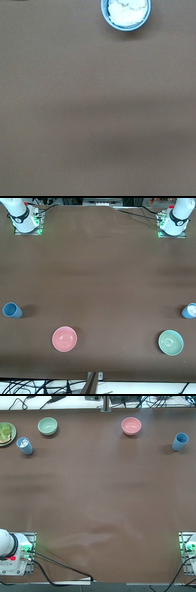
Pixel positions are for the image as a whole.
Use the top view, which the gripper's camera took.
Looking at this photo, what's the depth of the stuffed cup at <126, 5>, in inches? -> 18.9 inches
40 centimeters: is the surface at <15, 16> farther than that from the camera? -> Yes
